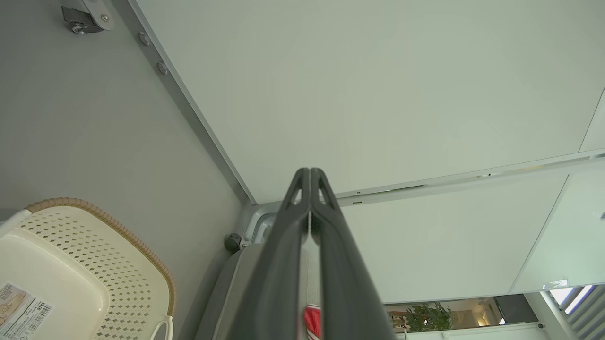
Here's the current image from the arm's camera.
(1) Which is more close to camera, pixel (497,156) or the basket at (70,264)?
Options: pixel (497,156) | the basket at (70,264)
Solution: the basket at (70,264)
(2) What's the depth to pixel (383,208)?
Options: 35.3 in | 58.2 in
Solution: 35.3 in
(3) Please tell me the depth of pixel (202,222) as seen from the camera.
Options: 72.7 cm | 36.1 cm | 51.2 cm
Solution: 72.7 cm
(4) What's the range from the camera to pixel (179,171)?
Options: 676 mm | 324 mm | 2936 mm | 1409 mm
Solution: 676 mm
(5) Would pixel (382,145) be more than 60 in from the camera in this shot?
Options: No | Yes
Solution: No
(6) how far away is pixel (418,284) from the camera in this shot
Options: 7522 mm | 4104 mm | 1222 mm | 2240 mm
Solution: 1222 mm
